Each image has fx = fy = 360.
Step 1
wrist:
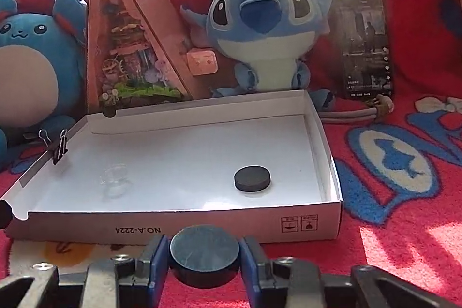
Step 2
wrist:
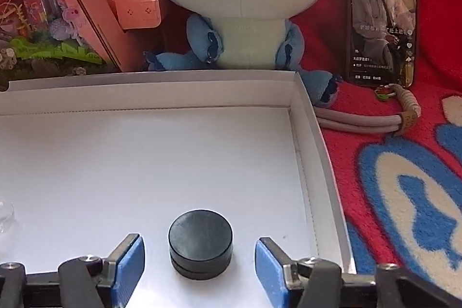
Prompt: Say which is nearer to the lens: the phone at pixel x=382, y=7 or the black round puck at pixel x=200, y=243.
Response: the black round puck

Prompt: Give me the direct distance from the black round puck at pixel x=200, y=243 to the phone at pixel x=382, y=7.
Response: 28.1 centimetres

